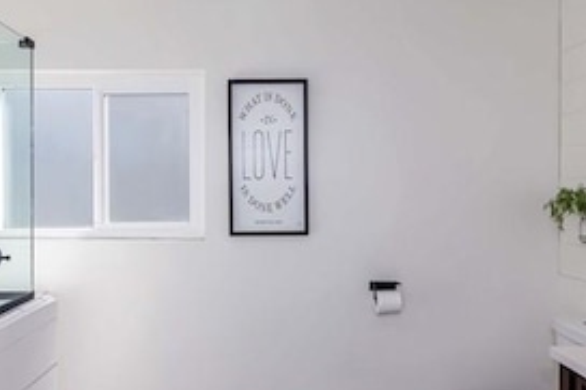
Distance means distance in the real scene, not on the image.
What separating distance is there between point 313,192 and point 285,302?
0.55 metres

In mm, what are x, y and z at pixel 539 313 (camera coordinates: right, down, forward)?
(1154, 566, 2902)

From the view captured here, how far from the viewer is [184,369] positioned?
271 centimetres

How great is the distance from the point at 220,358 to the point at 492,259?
4.56 feet

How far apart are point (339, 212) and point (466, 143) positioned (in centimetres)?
69

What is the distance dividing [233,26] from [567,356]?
1.92 metres

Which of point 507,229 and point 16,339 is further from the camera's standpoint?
point 507,229

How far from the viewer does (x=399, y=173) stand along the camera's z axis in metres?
2.82

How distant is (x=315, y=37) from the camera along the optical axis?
9.08 ft

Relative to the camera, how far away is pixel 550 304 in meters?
2.91

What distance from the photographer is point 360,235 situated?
280 centimetres

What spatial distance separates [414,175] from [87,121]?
1611 mm

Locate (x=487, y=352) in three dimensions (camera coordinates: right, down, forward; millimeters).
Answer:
(910, 754, 2878)

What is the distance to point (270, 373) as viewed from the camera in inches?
109

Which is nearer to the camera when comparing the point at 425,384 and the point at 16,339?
the point at 16,339

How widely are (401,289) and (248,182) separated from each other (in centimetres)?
90

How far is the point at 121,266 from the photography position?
2.68m

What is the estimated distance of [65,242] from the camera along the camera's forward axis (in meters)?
2.65

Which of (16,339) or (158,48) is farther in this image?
(158,48)

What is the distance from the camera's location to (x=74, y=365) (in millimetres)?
2649

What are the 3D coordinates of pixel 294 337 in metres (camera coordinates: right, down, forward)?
(-0.01, 0.68, 2.77)
